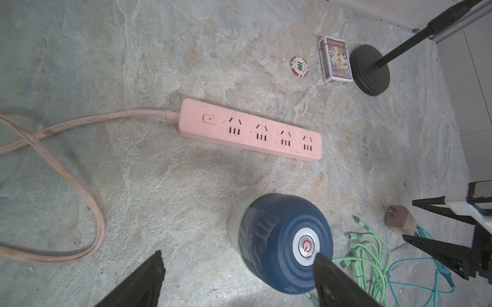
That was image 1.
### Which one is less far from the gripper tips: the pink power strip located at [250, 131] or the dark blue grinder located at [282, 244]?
In the comparison of the pink power strip located at [250, 131] and the dark blue grinder located at [282, 244], the gripper's nearest is the dark blue grinder.

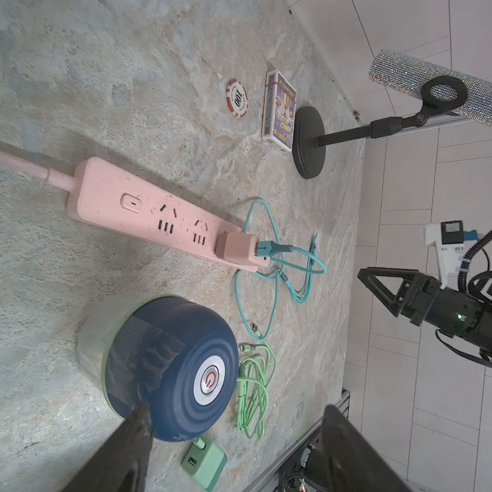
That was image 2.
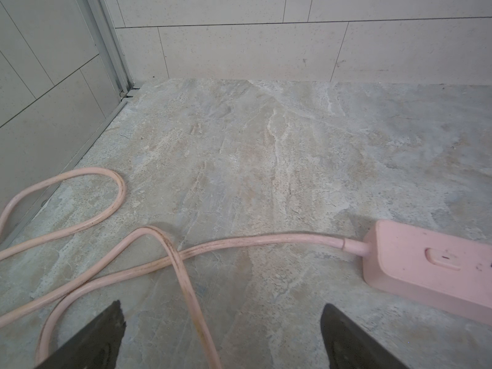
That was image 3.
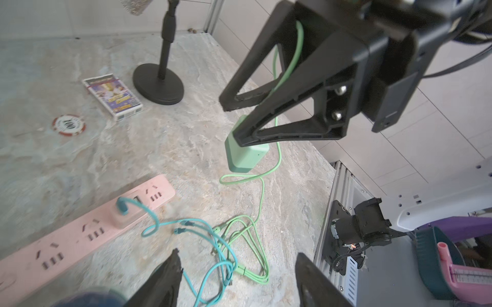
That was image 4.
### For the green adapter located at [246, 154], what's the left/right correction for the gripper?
The left/right displacement of the green adapter located at [246, 154] relative to the tool tip is 0.7 cm right.

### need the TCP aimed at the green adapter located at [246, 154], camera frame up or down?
Per the wrist feed, pointing the jaws at the green adapter located at [246, 154] needs a move up.

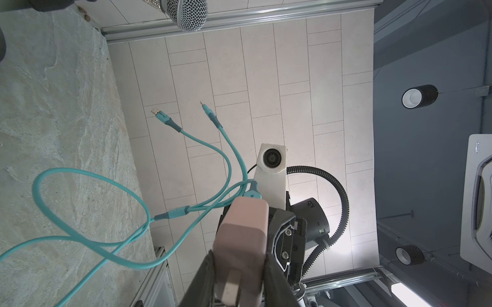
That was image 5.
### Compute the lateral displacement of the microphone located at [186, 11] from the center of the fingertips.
Lining my fingers up with the microphone located at [186, 11] takes a sideways move of 6.0 cm left.

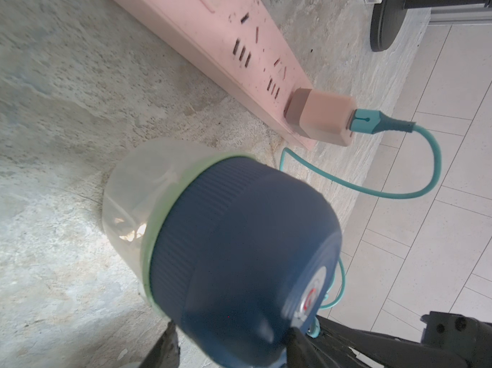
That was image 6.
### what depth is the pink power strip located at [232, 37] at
From where the picture was taken, the pink power strip located at [232, 37] is about 12.9 cm away.

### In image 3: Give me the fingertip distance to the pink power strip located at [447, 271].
The gap from the gripper tips to the pink power strip located at [447, 271] is around 15.4 cm.

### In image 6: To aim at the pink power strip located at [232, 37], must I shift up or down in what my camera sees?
For the jaws to point directly at the pink power strip located at [232, 37], the camera frame direction is up.

